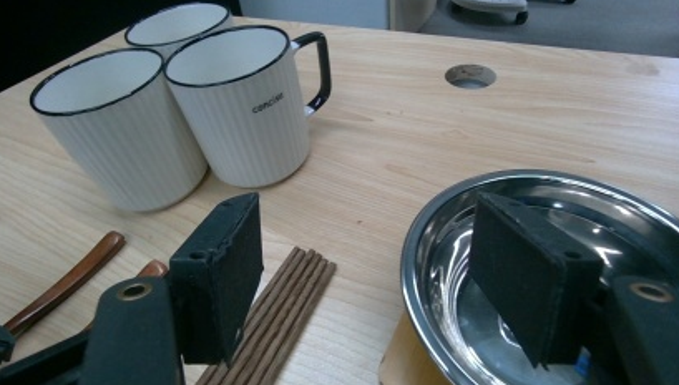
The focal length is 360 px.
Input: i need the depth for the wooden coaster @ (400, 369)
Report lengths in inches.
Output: 7.1 in
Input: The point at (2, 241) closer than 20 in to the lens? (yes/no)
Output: yes
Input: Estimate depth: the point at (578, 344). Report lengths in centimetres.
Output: 7.1 cm
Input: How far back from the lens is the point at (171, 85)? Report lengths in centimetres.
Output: 22.7 cm
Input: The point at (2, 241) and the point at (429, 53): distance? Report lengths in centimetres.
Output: 43.3 cm
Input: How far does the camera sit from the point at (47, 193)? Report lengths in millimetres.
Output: 311 mm
